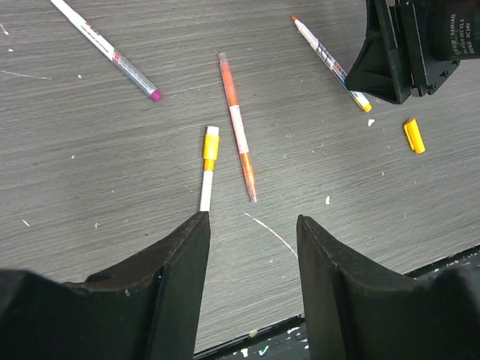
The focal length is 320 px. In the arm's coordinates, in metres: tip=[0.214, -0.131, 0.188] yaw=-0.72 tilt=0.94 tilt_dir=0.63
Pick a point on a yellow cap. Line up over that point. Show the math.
Yellow cap: pixel (412, 130)
Going straight down, the gripper lands at: (204, 205)
Offset right in the image ≈ 0.245 m
Offset up in the image ≈ 0.089 m
Image right, in the arm's axes = (cos(yaw), sin(yaw)) = (cos(-0.72), sin(-0.72)) = (0.752, -0.659)
Image up, in the arm's axes = (-sin(yaw), cos(yaw)) = (0.659, 0.752)
Move = offset right × image right + offset up × image up = 0.245 × (0.752, -0.659) + 0.089 × (0.659, 0.752) = (0.243, -0.095) m
Target = tip + move = (0.214, -0.131) + (0.243, -0.095) = (0.457, -0.226) m
Length of the move = √(0.243² + (-0.095)²) = 0.261 m
Already lined up (within 0.02 m)? 0.261 ≥ 0.02, so no
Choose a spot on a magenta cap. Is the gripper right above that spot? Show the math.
Magenta cap: pixel (155, 95)
Going straight down, the gripper lands at: (204, 205)
Offset right in the image ≈ -0.048 m
Offset up in the image ≈ 0.102 m
Image right, in the arm's axes = (cos(yaw), sin(yaw)) = (cos(-0.72), sin(-0.72)) = (0.752, -0.659)
Image up, in the arm's axes = (-sin(yaw), cos(yaw)) = (0.659, 0.752)
Move = offset right × image right + offset up × image up = -0.048 × (0.752, -0.659) + 0.102 × (0.659, 0.752) = (0.031, 0.108) m
Target = tip + move = (0.214, -0.131) + (0.031, 0.108) = (0.245, -0.023) m
Length of the move = √(0.031² + 0.108²) = 0.112 m
Lined up (within 0.02 m)? 0.112 ≥ 0.02, so no
